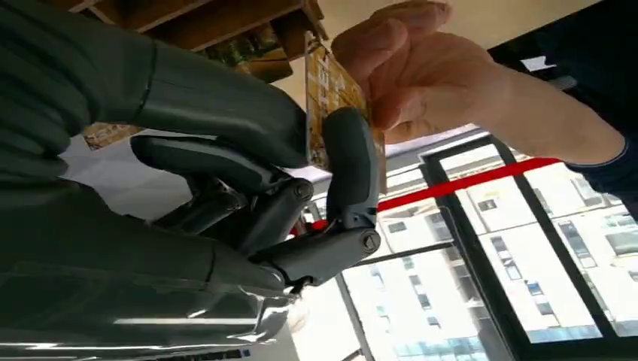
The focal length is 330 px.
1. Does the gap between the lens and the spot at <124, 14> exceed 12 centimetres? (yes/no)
Yes
